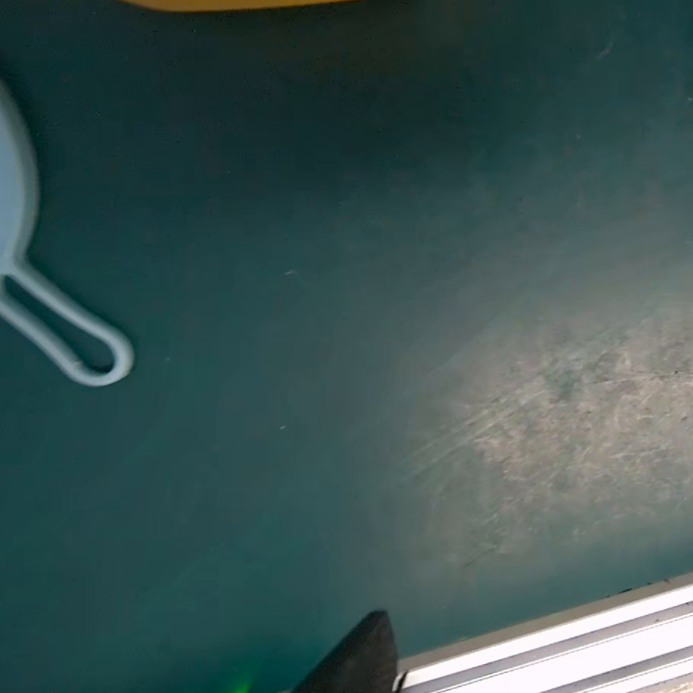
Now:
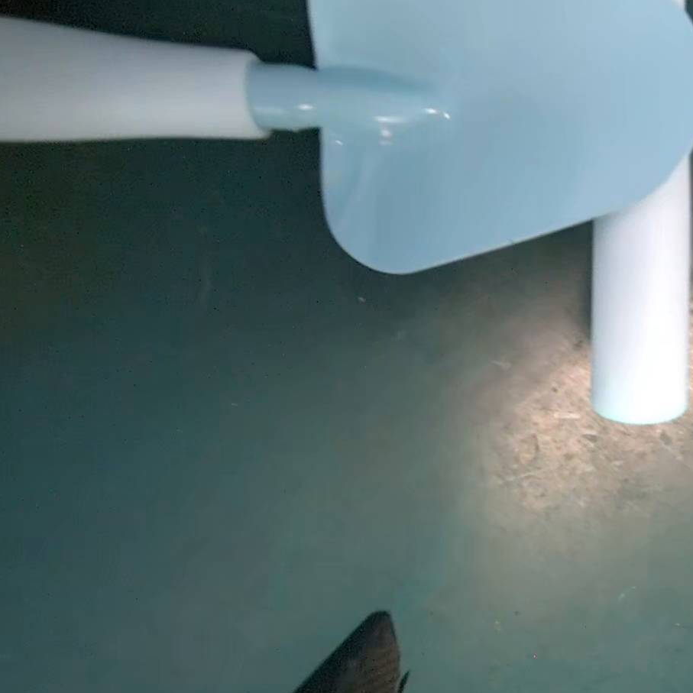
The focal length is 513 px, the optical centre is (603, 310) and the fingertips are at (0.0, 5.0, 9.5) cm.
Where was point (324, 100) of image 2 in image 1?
out of view
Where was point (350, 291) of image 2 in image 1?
[684, 92]
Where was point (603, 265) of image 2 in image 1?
out of view
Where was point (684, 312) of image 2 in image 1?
out of view
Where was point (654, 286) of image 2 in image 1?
out of view
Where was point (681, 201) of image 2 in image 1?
out of view
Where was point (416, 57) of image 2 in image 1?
out of view
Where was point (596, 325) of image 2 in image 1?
out of view
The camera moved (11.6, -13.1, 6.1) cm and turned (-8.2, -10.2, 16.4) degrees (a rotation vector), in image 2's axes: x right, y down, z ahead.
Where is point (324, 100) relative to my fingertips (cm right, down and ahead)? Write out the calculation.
Same point in image 1: out of view, so can't triangulate
Depth by eye ≈ 11.9 cm
Right of the camera ≈ -6.5 cm
Down from the camera ≈ -4.6 cm
From the fingertips = (right, down, depth) − fingertips = (-6.5, -4.6, 11.9) − (0.0, 5.0, 9.5) = (-6.5, -9.6, 2.4) cm
Would the fingertips close on that exact spot? no
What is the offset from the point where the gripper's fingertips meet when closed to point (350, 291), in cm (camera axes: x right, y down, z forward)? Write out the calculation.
Same point in image 1: (684, 92)
Lens distortion: small
With the camera's turn undone = (684, 92) rotated by (8.2, 10.2, -16.4) degrees = (705, -40)
Shift in x = 705 − 350 = 355 px
Pixels from centre = 705 − 603 = 102 px
Depth = (focal length × move right − pixels from centre × move ahead) / shift = (513 × 11.6 − 102 × 6.1) / 355 = (5950.8 − 622.2) / 355 = 5328.6 / 355 = 15.0 cm
Right of the camera = (x − centre x) × depth / focal length = (350 − 603) × 15.0 / 513 = -7.4 cm
Down from the camera = (y − centre y) × depth / focal length = (291 − 310) × 15.0 / 513 = -0.6 cm
From the fingertips = (right, down, depth) − fingertips = (-7.4, -0.6, 15.0) − (0.0, 5.0, 9.5) = (-7.4, -5.6, 5.5) cm
Would the fingertips close on that exact spot? no
